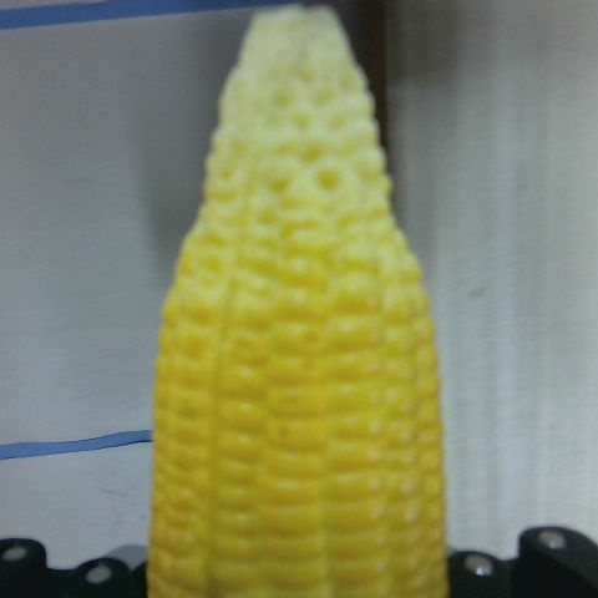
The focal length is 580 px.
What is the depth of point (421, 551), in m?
0.11
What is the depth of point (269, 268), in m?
0.11
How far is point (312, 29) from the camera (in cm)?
12.4
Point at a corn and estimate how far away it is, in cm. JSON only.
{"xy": [299, 435], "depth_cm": 10.6}
